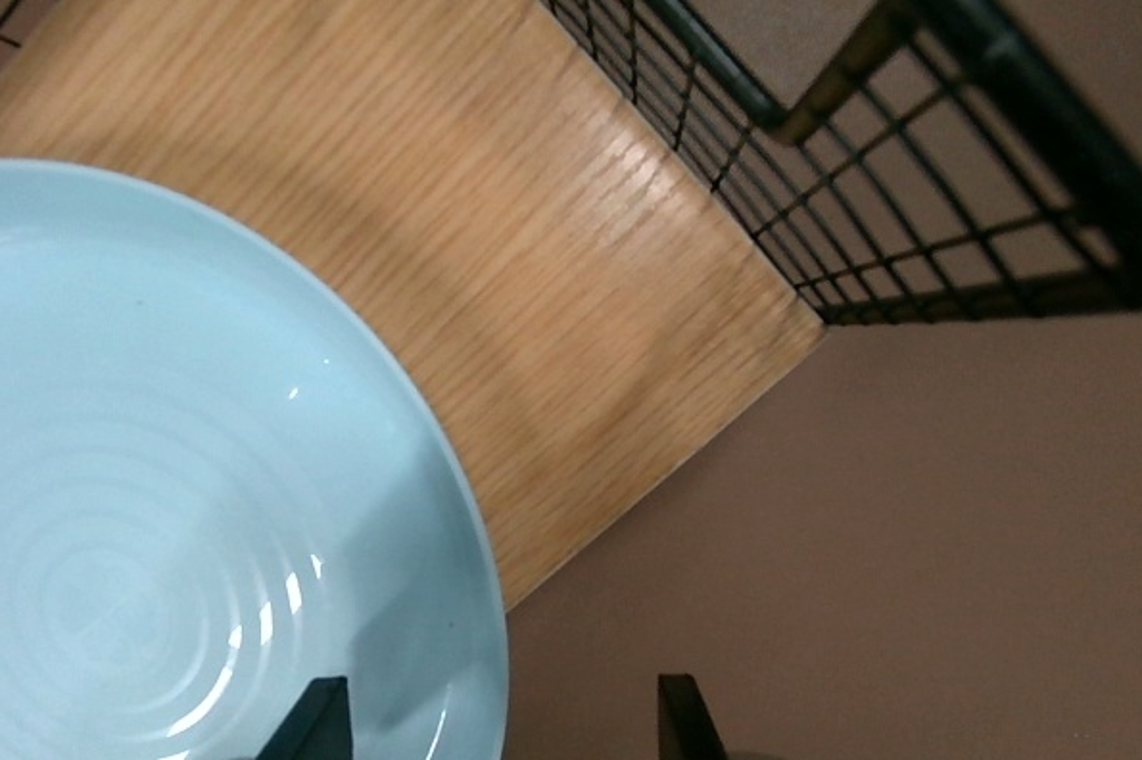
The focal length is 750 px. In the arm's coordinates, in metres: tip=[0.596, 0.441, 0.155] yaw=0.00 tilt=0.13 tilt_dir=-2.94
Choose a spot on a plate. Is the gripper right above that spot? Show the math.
Plate: pixel (204, 499)
Where the gripper would land: (502, 705)
Offset right in the picture ≈ -0.061 m
Offset up in the picture ≈ 0.048 m
Picture right, in the arm's axes = (cos(yaw), sin(yaw)) = (cos(0.00), sin(0.00)) = (1.000, 0.000)
Picture up, in the arm's axes = (-sin(yaw), cos(yaw)) = (0.000, 1.000)
Move = offset right × picture right + offset up × picture up = -0.061 × (1.000, 0.000) + 0.048 × (0.000, 1.000) = (-0.061, 0.048) m
Target = tip + move = (0.596, 0.441) + (-0.061, 0.048) = (0.535, 0.489) m
Distance to move = √((-0.061)² + 0.048²) = 0.078 m
Lined up (within 0.02 m)? 0.078 ≥ 0.02, so no
